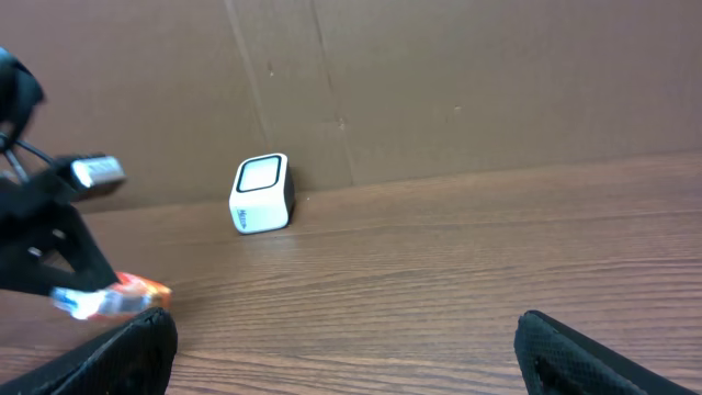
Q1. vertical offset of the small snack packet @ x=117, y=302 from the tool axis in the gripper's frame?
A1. 12.8 cm down

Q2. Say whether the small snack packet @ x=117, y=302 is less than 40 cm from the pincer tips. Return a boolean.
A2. True

